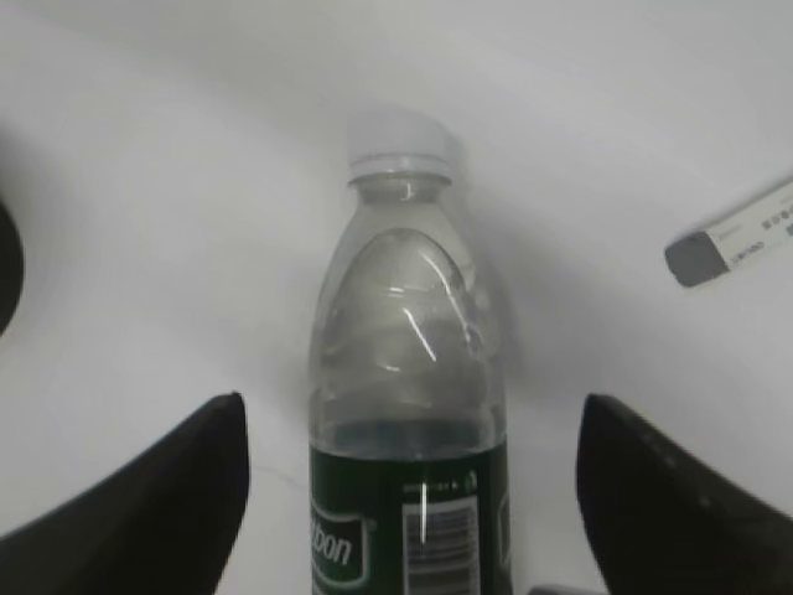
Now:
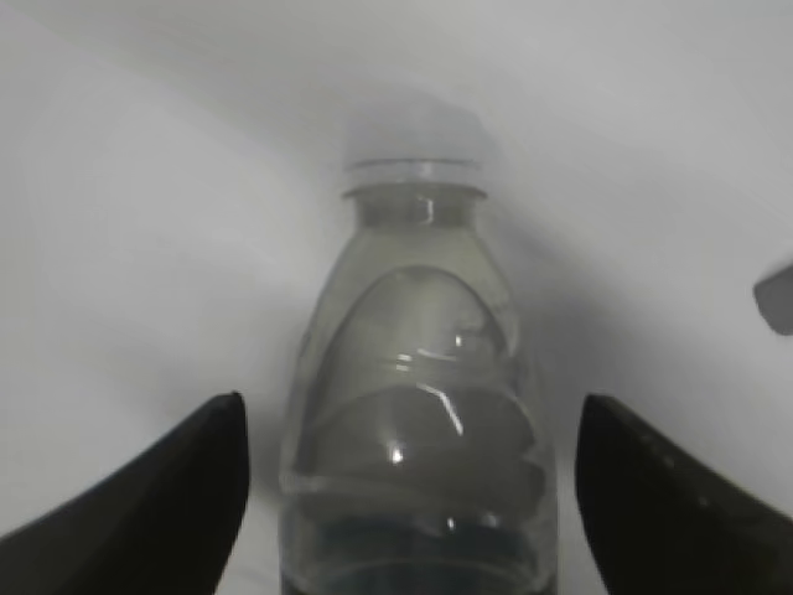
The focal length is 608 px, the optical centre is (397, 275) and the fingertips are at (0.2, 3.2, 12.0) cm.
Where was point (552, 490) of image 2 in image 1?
[500, 386]
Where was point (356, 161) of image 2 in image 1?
[357, 157]
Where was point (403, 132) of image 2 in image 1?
[389, 134]
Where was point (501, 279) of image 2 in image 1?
[460, 238]
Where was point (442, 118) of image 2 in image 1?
[417, 124]
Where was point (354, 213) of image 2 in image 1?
[357, 196]
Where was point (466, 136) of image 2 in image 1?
[434, 137]
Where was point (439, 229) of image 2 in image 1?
[415, 204]
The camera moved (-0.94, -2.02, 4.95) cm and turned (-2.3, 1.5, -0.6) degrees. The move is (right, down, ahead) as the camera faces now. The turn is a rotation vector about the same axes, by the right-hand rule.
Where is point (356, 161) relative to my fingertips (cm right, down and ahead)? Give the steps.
Match in image 1: (357, 157)
Lens distortion: small
Without the rotation = (357, 157) rotated by (2.3, -1.5, 0.6) degrees = (342, 131)
Disparity in y = 131 - 161 = -30 px
Pixels from centre = 131 - 275 = -144 px
Depth = (focal length · move down - pixels from centre · move ahead) / disparity = (608 · (-2.02) - (-144) · 4.95) / (-30) = (-1228.16 - (-712.8)) / (-30) = -515.36 / (-30) = 17.2 cm
Right of the camera = (x - centre x) · depth / focal length = (356 - 397) · 17.2 / 608 = -1.2 cm
Down from the camera = (y - centre y) · depth / focal length = (161 - 275) · 17.2 / 608 = -3.2 cm
Offset = (right, down, depth) - fingertips = (-1.2, -3.2, 17.2) - (0.2, 3.2, 12.0) = (-1.4, -6.4, 5.2) cm
Would closing now pinch that exact spot? no
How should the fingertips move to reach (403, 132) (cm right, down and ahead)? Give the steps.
Match in image 1: (389, 134)
Lens distortion: small
Without the rotation = (389, 134) rotated by (2.3, -1.5, 0.6) degrees = (375, 108)
Disparity in x = 375 - 403 = -28 px
Pixels from centre = 375 - 397 = -22 px
Depth = (focal length · move right - pixels from centre · move ahead) / disparity = (608 · (-0.94) - (-22) · 4.95) / (-28) = (-571.52 - (-108.9)) / (-28) = -462.62 / (-28) = 16.5 cm
Right of the camera = (x - centre x) · depth / focal length = (403 - 397) · 16.5 / 608 = 0.2 cm
Down from the camera = (y - centre y) · depth / focal length = (132 - 275) · 16.5 / 608 = -3.9 cm
Offset = (right, down, depth) - fingertips = (0.2, -3.9, 16.5) - (0.2, 3.2, 12.0) = (0.0, -7.1, 4.5) cm
Would closing now pinch that exact spot? no
